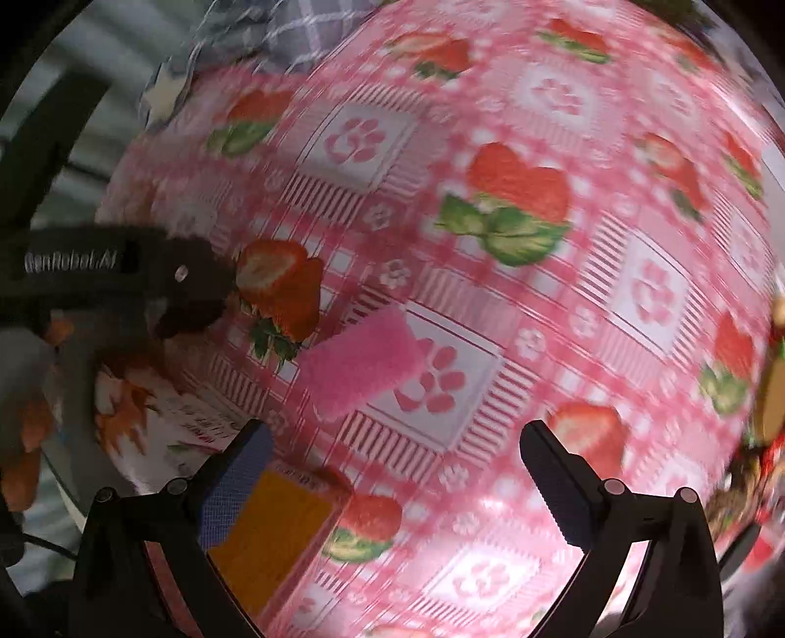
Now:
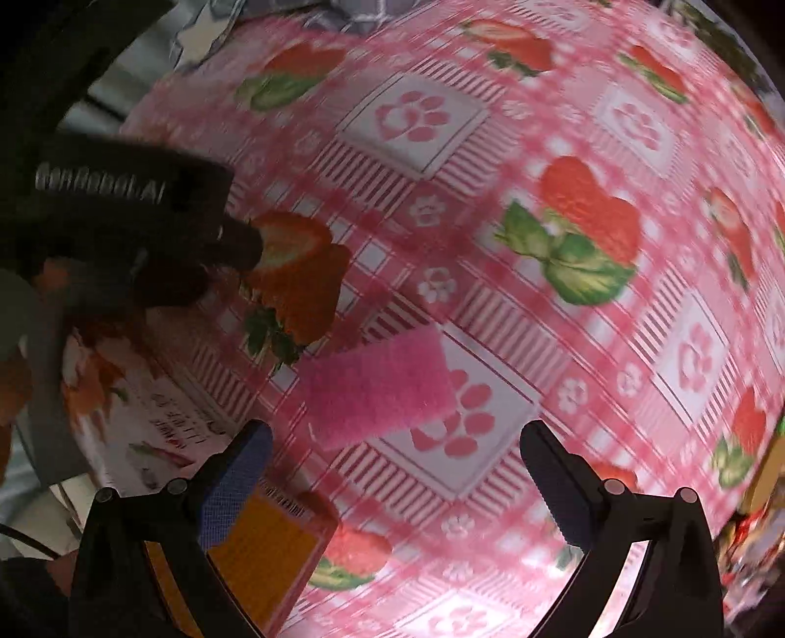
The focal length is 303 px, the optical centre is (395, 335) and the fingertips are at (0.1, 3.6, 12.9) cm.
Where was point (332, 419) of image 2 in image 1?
[330, 398]
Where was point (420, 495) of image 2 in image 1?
[415, 452]
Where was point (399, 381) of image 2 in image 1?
[375, 356]
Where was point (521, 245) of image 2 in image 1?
[459, 227]
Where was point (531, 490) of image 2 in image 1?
[512, 435]
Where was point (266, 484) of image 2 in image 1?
[284, 467]
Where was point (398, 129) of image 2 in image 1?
[345, 154]
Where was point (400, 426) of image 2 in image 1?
[383, 393]
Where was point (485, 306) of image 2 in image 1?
[438, 283]
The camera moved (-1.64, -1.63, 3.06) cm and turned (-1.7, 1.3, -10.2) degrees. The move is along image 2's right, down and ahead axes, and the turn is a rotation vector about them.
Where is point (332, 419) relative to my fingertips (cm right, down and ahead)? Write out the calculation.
Same point in image 1: (330, 398)
Lens distortion: small
With the camera's turn undone = (330, 398) rotated by (1.7, -1.3, 10.2) degrees = (314, 376)
Shift in y = 376 - 419 = -43 px
Pixels from centre = 376 - 335 = 41 px
Depth = (focal length * move down - pixels from centre * move ahead) / shift = (303 * (-1.63) - 41 * 3.06) / (-43) = (-493.89 - 125.46) / (-43) = -619.35 / (-43) = 14.4 cm
Right of the camera: about -3.1 cm
Down from the camera: about 4.2 cm
Offset = (right, down, depth) - fingertips = (-3.1, 4.2, 14.4) - (0.1, 3.6, 12.9) = (-3.2, 0.6, 1.5) cm
Between the fingers? maybe
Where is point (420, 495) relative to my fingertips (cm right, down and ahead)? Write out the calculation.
Same point in image 1: (415, 452)
Lens distortion: too large to triangulate
Depth: about 13.3 cm
Right of the camera: about 1.2 cm
Down from the camera: about 7.8 cm
Offset = (right, down, depth) - fingertips = (1.2, 7.8, 13.3) - (0.1, 3.6, 12.9) = (1.1, 4.2, 0.4) cm
Between the fingers? no
